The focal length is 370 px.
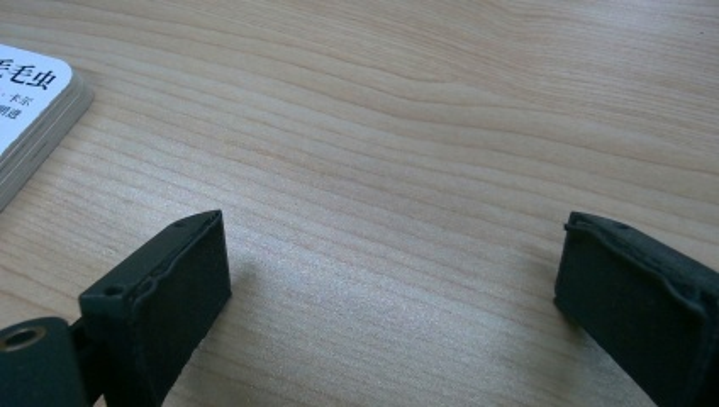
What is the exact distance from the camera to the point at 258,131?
0.123 meters

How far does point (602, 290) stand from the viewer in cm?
7.2

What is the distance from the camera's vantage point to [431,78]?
133 millimetres

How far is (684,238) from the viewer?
0.104 m

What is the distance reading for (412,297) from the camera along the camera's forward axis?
97 millimetres

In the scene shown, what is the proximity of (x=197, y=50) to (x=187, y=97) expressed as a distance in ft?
0.080

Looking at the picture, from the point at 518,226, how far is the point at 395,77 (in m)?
0.067

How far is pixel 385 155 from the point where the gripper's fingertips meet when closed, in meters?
0.023

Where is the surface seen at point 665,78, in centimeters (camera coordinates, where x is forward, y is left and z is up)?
(13.2, -11.0, 4.5)

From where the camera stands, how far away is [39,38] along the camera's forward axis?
14.6 cm

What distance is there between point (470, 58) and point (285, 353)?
119 millimetres

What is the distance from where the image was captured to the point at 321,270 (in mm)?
101

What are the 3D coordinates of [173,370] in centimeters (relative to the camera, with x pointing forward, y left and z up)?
(6.4, 3.2, -2.9)

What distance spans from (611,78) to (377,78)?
0.084m

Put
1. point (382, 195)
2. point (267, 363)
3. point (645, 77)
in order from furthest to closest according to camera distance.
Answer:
point (645, 77) → point (382, 195) → point (267, 363)

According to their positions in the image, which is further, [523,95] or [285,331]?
[523,95]

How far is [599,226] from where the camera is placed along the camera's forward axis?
0.075 metres

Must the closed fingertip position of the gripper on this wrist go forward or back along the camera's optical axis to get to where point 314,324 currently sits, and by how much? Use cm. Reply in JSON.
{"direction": "back", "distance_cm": 1.8}

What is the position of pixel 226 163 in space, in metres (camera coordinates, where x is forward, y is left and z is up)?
(0.117, 0.042, 0.013)

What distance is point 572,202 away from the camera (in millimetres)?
109

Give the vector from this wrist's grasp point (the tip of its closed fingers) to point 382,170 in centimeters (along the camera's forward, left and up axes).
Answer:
(0.3, 0.1, 1.7)

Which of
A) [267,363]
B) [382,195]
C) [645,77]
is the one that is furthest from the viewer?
[645,77]

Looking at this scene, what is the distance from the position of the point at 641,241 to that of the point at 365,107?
87 mm

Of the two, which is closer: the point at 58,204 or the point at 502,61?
the point at 58,204

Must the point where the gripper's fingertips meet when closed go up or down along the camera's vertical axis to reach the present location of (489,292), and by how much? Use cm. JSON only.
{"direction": "down", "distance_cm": 1.7}

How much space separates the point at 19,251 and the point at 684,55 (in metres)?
0.231

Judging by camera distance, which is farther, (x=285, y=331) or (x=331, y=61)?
(x=331, y=61)
